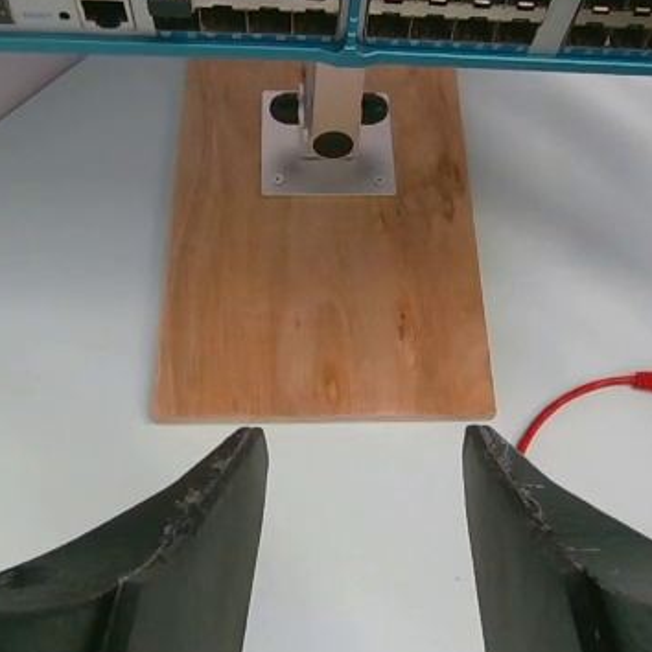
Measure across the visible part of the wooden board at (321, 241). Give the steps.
True size ≈ 21.8 cm
Opposite edges: (172, 241), (474, 241)
Size in the image = 474 − 172 = 302 px
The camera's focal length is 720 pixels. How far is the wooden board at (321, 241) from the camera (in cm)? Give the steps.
Distance from the camera = focal length × true size ÷ size in the image = 720 × 21.8 ÷ 302 = 52.0 cm
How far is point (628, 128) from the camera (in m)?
0.602
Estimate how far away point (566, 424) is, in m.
0.489
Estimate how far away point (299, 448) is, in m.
0.465
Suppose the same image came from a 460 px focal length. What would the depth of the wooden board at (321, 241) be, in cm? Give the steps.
Distance from the camera = focal length × true size ÷ size in the image = 460 × 21.8 ÷ 302 = 33.2 cm
